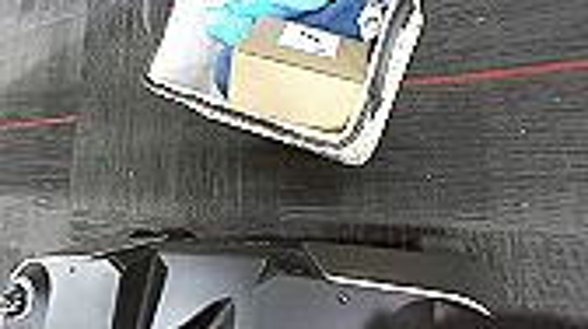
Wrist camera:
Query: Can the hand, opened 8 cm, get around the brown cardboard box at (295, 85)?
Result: No
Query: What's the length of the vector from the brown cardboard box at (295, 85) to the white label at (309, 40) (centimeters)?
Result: Looks like 8.9 cm.
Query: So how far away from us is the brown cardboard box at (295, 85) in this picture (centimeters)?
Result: Its depth is about 38.2 cm.
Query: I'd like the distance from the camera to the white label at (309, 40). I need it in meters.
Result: Looks like 0.424 m.
